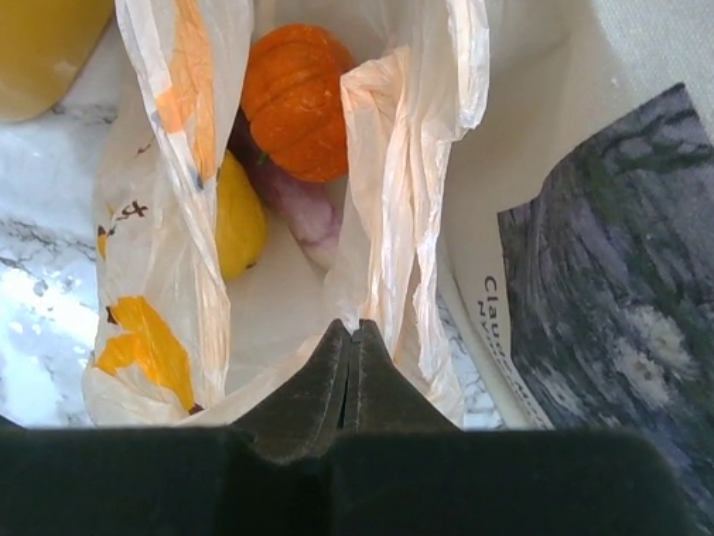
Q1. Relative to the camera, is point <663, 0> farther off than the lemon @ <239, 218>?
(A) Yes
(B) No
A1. (B)

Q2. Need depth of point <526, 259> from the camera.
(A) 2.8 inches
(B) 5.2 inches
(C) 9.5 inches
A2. (C)

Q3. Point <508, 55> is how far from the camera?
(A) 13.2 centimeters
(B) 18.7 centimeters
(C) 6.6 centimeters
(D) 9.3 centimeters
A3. (B)

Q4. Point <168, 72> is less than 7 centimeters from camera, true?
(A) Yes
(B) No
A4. (B)

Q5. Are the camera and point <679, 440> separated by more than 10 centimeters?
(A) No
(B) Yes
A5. (B)

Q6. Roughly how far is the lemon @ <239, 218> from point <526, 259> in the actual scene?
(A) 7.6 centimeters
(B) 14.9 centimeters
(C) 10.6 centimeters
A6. (B)

